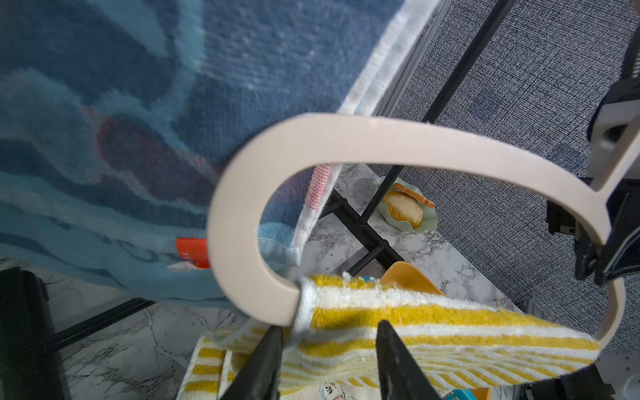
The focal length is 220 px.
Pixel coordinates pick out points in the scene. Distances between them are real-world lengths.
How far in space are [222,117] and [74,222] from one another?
0.11m

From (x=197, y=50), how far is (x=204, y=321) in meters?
0.38

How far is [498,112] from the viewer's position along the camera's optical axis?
62.0cm

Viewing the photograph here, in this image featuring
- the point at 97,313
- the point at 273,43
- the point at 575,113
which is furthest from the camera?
the point at 575,113

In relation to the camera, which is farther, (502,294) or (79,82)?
(502,294)

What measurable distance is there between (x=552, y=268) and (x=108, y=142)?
0.92 metres

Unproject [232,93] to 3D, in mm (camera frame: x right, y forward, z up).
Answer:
(-28, 67, 31)

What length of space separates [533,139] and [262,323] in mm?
779

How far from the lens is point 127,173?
9.2cm

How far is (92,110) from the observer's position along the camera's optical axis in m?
0.08

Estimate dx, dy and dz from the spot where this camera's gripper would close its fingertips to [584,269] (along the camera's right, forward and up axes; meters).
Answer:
(0.196, 0.075, 0.003)

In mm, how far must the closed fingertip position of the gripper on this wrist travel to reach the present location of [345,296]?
15

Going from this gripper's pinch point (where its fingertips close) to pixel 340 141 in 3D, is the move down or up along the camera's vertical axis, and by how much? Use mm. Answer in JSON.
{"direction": "up", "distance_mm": 69}

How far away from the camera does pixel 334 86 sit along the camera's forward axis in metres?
0.07

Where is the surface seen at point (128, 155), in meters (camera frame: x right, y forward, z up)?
(-0.077, 0.086, 0.018)

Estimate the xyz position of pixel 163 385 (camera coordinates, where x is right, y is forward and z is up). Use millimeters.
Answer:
(-207, 281, -214)

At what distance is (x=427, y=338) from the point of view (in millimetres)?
118

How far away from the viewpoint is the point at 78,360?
0.877 ft

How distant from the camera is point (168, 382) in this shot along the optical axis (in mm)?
285

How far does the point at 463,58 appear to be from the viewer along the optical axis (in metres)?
0.36

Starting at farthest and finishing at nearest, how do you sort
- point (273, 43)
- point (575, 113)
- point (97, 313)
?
point (575, 113)
point (97, 313)
point (273, 43)

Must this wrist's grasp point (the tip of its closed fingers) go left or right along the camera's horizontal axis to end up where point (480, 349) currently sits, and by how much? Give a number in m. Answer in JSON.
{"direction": "right", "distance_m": 0.097}

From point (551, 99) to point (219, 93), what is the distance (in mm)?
784

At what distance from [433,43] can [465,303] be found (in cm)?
79.5

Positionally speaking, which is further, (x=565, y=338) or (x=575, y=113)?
(x=575, y=113)

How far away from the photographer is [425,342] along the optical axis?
11.9 cm

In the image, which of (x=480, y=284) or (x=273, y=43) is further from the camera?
(x=480, y=284)
